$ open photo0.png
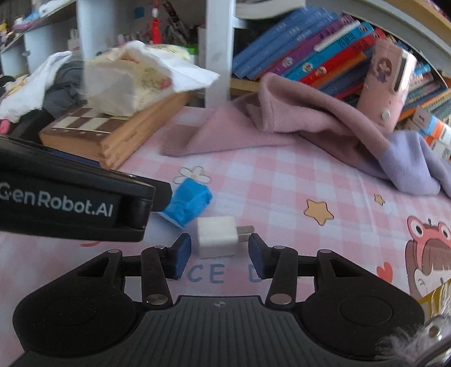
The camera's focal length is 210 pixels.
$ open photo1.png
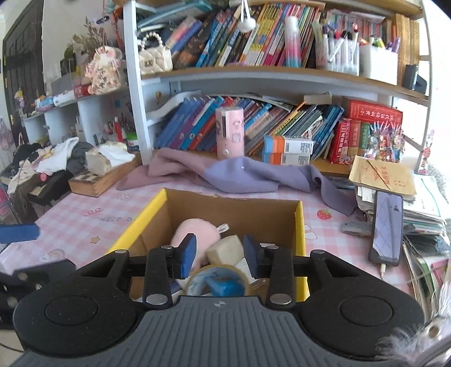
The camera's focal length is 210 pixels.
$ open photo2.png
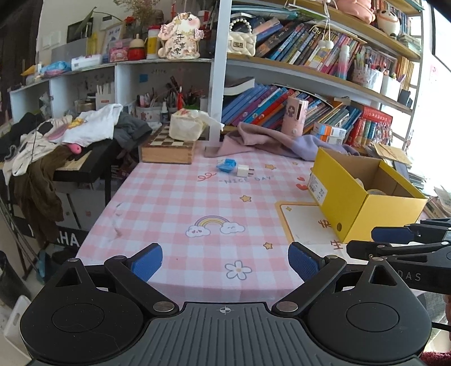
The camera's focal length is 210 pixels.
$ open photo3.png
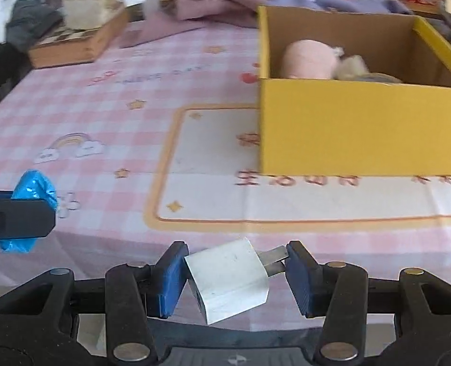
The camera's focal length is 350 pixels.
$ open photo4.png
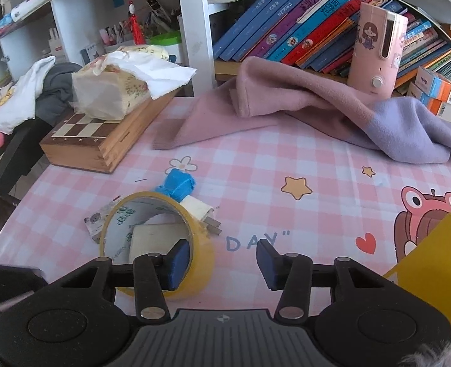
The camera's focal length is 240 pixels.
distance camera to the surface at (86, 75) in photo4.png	0.24 m
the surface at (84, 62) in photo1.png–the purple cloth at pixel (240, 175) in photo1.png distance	1.17 m
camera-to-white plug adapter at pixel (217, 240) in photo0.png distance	0.15 m
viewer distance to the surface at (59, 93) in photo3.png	0.55 m
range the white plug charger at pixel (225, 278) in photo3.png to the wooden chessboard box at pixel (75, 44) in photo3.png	0.62 m
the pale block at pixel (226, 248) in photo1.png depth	0.32 m
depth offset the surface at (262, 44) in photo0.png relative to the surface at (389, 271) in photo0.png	0.19 m
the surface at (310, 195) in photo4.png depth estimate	0.25 m
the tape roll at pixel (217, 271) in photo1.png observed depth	0.29 m
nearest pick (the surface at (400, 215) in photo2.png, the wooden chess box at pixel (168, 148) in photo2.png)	the surface at (400, 215) in photo2.png
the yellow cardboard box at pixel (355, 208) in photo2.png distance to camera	0.34 m
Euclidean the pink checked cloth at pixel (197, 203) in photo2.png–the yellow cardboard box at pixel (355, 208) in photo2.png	0.32 m
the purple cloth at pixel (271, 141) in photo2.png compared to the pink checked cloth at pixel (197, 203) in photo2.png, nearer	the pink checked cloth
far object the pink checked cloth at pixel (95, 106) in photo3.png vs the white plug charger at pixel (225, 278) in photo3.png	the pink checked cloth
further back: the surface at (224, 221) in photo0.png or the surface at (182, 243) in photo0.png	the surface at (224, 221) in photo0.png
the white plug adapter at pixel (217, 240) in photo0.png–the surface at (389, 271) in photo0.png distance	0.18 m
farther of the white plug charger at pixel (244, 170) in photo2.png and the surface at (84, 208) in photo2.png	the surface at (84, 208) in photo2.png
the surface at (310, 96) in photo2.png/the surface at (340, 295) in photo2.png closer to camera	the surface at (340, 295) in photo2.png
